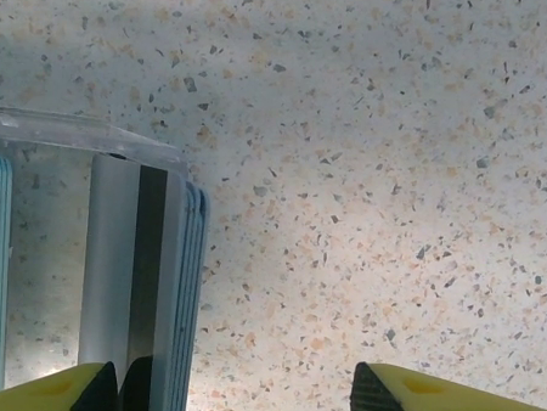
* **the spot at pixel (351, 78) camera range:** 15.6 centimeters
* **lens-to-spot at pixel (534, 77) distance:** 16.9 centimeters
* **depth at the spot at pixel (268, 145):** 15.4 centimeters
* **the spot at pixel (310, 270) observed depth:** 16.5 centimeters
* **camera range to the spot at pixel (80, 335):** 15.0 centimeters
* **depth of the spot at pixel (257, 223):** 15.8 centimeters
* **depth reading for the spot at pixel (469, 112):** 16.7 centimeters
